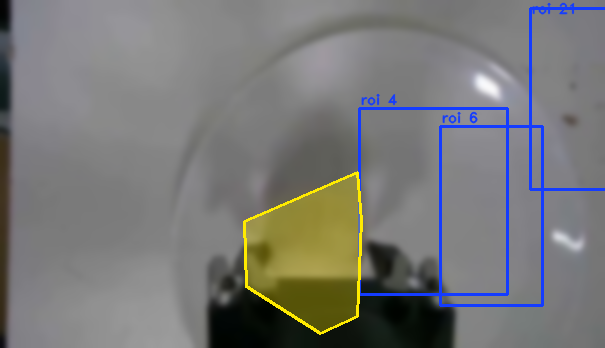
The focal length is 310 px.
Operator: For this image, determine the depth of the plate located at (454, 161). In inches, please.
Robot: 10.0 inches.
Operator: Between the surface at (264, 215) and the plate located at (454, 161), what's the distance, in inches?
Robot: 6.3 inches.
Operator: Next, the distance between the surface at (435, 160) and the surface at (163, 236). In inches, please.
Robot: 8.7 inches.
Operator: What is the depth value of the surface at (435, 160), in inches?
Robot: 9.9 inches.
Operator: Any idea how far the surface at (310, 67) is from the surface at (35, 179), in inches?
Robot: 8.5 inches.
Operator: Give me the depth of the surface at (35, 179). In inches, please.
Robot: 8.8 inches.
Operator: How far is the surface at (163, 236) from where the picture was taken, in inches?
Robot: 9.2 inches.
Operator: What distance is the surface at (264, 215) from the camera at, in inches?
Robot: 9.2 inches.
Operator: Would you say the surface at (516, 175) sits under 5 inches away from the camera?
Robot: No.
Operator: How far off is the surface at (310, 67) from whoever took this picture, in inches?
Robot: 8.9 inches.
